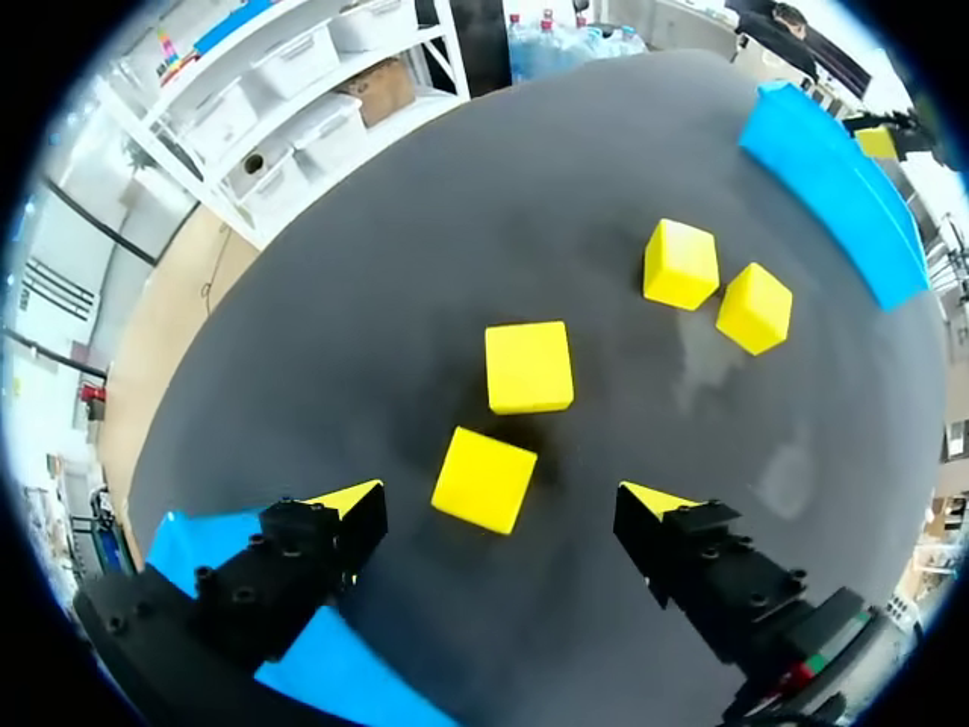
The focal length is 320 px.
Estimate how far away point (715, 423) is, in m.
0.13
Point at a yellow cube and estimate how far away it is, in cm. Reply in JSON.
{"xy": [486, 473], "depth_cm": 10.6}
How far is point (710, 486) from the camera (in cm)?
12.1
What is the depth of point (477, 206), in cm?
16.8
